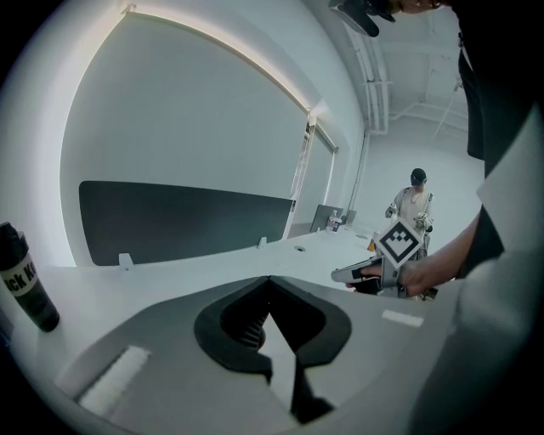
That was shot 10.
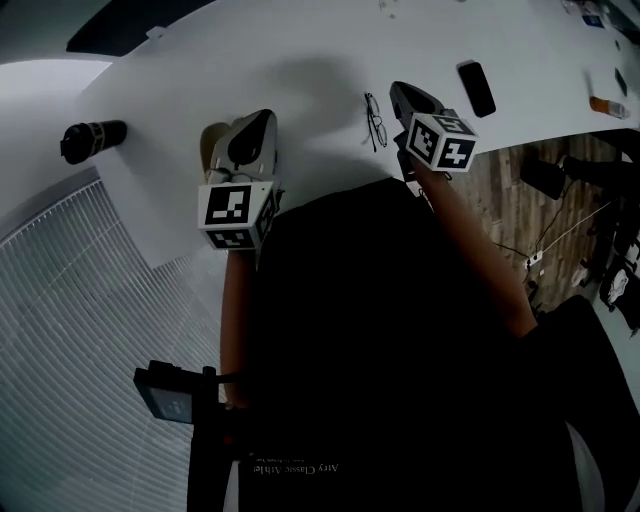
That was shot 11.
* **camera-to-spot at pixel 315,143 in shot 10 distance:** 111.0 cm.
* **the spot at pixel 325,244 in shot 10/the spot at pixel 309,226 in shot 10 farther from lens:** The spot at pixel 309,226 in shot 10.
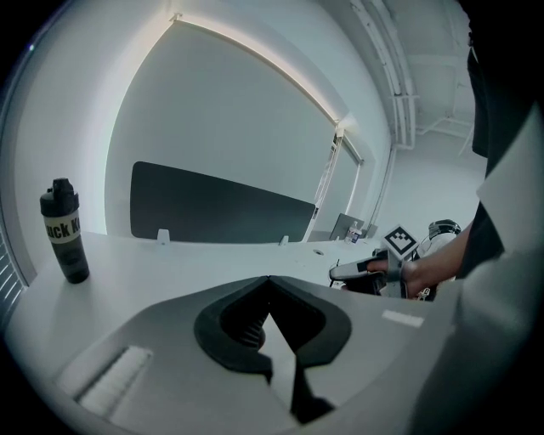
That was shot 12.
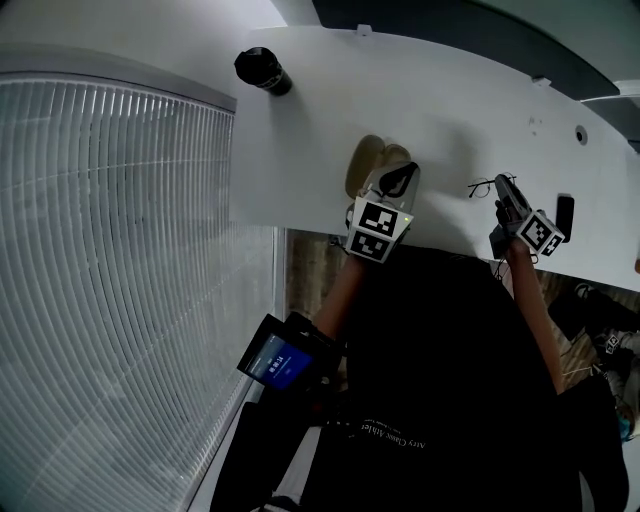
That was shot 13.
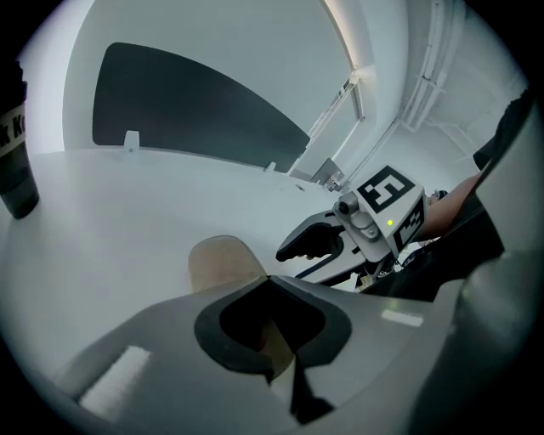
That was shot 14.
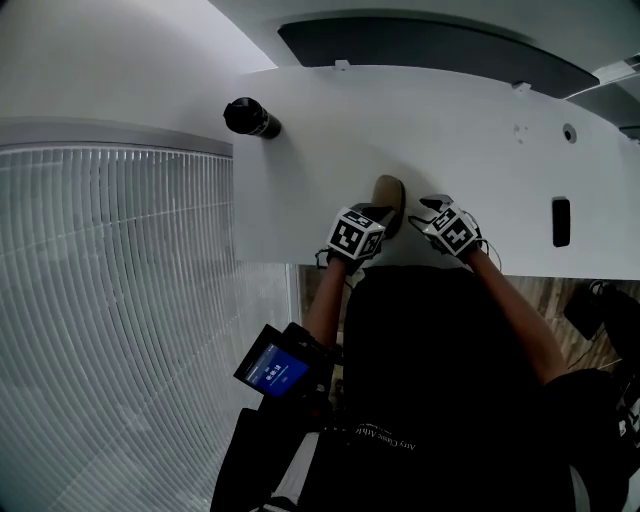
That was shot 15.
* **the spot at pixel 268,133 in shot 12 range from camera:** 60.7 cm.
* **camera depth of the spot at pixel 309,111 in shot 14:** 68.0 cm.
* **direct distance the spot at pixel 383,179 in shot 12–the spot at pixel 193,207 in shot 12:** 295.6 cm.
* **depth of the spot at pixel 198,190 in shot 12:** 37.0 cm.
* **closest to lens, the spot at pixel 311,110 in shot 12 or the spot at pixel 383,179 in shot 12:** The spot at pixel 311,110 in shot 12.
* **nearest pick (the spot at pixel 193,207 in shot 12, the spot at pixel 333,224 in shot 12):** The spot at pixel 193,207 in shot 12.
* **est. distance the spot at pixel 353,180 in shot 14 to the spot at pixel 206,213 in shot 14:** 285.8 cm.
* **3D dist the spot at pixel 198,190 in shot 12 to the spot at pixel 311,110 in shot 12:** 87.5 cm.
